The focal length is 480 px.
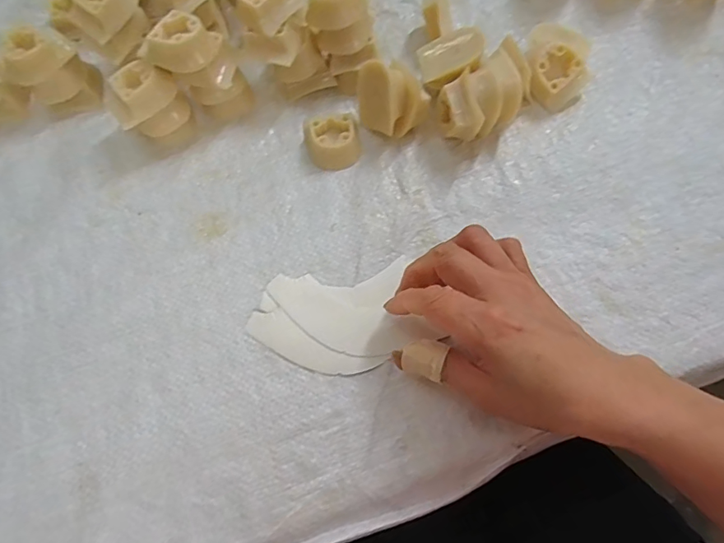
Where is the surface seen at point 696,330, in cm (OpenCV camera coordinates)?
(21.1, 3.7, 30.1)

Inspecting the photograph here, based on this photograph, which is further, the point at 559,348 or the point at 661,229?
the point at 661,229

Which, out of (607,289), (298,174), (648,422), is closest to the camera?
(648,422)

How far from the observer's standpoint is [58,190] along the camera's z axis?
1.107ft

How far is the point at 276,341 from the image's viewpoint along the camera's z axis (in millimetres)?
300

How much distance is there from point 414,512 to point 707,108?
0.35m

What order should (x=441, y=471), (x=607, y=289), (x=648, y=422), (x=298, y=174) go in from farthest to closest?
(x=298, y=174)
(x=607, y=289)
(x=441, y=471)
(x=648, y=422)

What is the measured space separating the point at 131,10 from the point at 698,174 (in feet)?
1.38

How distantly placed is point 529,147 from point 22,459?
0.38 meters

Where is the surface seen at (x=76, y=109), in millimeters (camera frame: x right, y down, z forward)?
(-216, -122, 360)

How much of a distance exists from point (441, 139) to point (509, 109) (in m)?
0.05

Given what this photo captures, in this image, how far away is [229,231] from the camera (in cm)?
32.7

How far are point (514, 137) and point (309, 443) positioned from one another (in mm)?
255

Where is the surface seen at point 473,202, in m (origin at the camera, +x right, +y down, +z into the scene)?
(0.078, -0.048, 0.333)

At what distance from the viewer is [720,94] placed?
0.36m

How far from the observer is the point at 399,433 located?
0.28m

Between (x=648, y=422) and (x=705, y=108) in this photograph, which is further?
(x=705, y=108)

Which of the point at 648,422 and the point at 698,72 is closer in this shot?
the point at 648,422

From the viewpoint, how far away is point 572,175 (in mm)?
339

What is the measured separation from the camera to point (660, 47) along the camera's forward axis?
0.38 metres

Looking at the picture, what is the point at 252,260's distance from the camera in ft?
1.05

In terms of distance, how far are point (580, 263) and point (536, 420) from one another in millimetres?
129

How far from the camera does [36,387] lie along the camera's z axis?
0.951 ft
